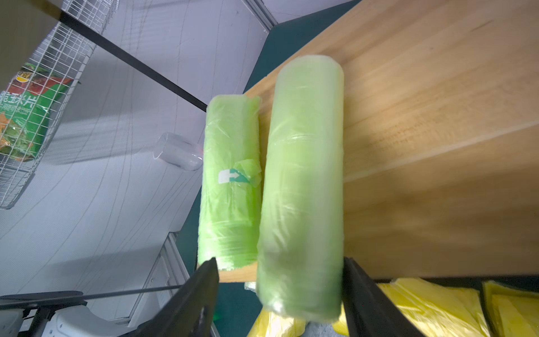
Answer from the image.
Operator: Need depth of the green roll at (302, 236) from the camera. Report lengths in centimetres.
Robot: 9.2 centimetres.
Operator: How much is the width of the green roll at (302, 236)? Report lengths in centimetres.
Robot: 4.4 centimetres.
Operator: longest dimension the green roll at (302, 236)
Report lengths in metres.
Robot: 0.138 metres.
